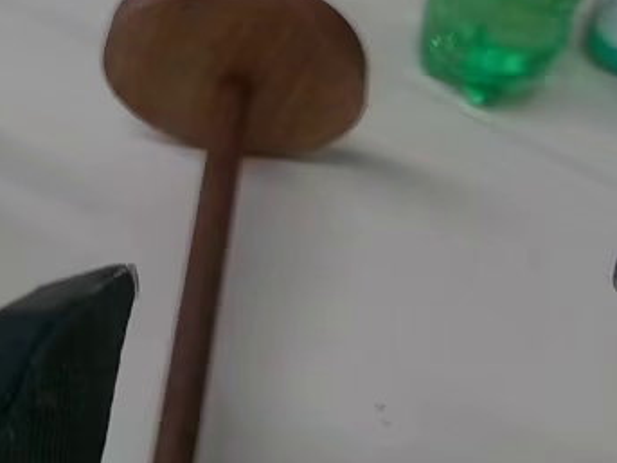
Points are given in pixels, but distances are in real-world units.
How much is the distance from pixel [563, 143] to pixel [306, 280]?
About 5.5 inches.
how far away is pixel [563, 143] from the camera in this shot
About 12.3 inches.
I want to know how far pixel [491, 157] is from pixel [78, 184].
About 6.6 inches.
Is pixel [358, 145] at less than 7 inches from the camera? Write 1 for yes and 0 for no.
0
Estimate the distance that separates pixel [292, 67] and pixel [166, 6].
About 1.8 inches.
